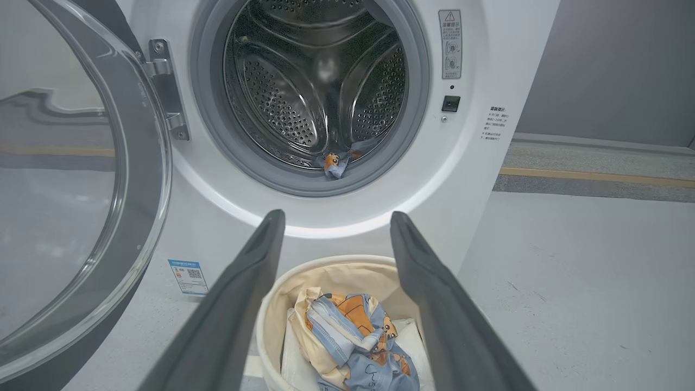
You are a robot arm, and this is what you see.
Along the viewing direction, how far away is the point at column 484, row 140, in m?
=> 0.382 m.
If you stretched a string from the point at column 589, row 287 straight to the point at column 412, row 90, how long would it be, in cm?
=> 80.6 cm.
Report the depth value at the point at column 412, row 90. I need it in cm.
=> 36.2 cm.
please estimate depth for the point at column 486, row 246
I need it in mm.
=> 851 mm.
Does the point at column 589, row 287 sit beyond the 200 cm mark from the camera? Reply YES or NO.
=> NO.
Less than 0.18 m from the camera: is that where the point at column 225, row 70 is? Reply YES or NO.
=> NO.
